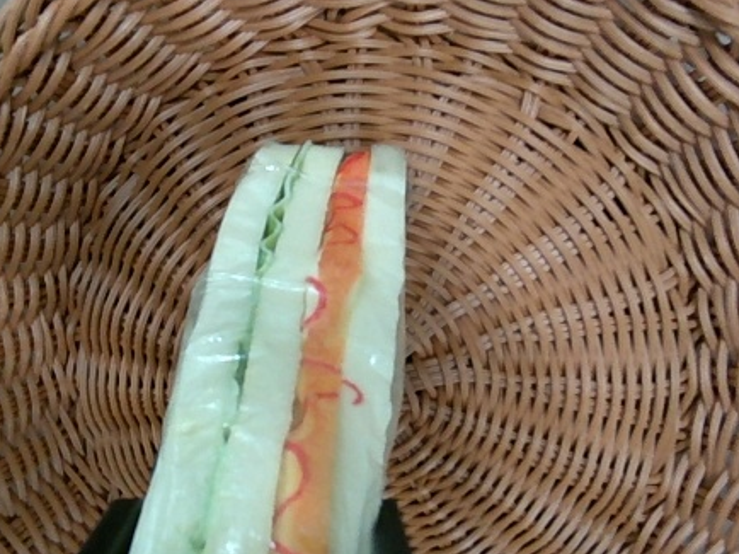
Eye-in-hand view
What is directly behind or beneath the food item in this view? A brown woven wicker basket is beneath it.
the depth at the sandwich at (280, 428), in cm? approx. 13.9 cm
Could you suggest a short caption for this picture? Wrapped sandwich over a wicker basket
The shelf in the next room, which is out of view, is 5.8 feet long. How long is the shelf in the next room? The shelf in the next room is 5.8 feet long.
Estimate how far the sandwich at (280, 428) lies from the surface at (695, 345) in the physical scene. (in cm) approx. 14.9 cm
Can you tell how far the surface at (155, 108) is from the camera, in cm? approx. 21.7 cm
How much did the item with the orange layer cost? I can't tell its price from the photo.
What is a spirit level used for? A spirit level is used to check whether a surface is perfectly horizontal or vertical.
